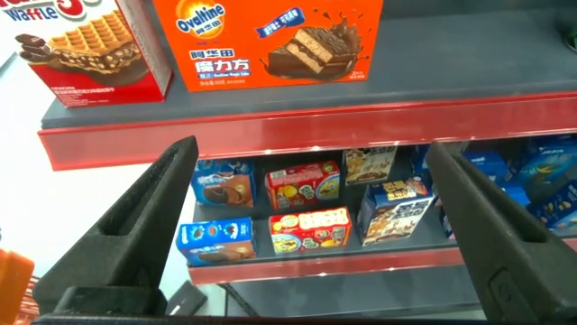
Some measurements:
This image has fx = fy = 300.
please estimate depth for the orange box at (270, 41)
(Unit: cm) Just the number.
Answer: 25.7
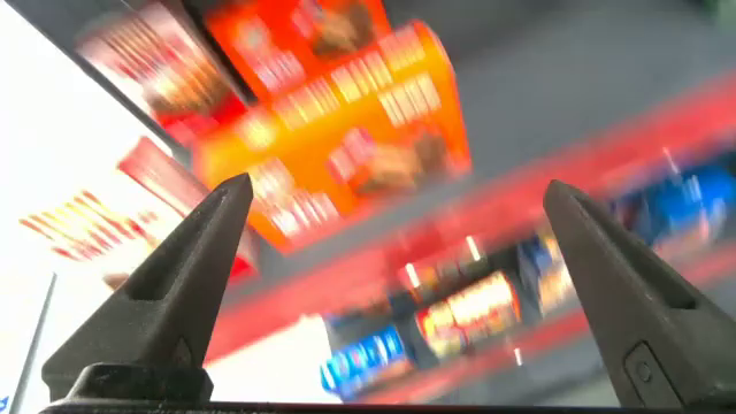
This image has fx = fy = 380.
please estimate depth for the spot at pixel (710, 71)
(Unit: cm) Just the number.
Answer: 27.5
